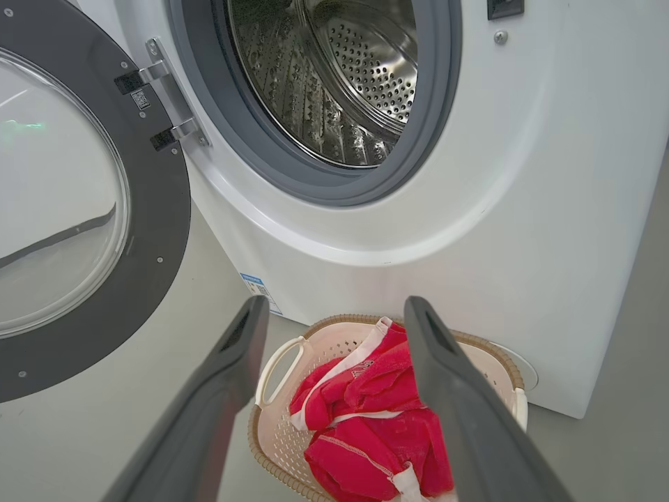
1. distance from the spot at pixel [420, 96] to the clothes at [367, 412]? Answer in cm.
33.4 cm
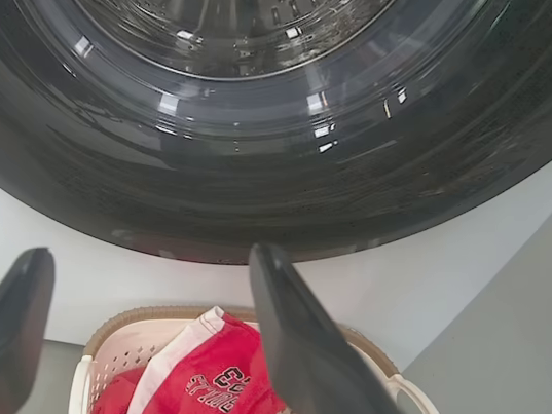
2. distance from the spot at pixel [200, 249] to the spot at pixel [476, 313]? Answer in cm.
54.6 cm
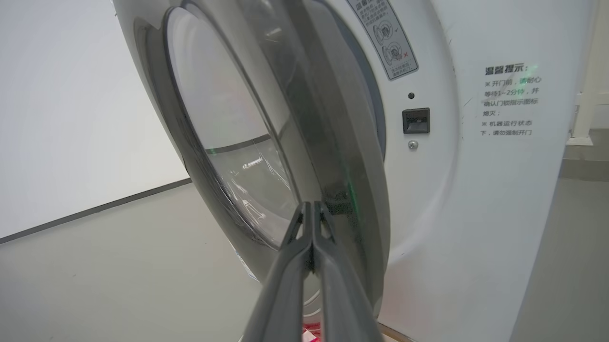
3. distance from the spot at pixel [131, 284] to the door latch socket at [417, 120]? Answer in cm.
103.4 cm
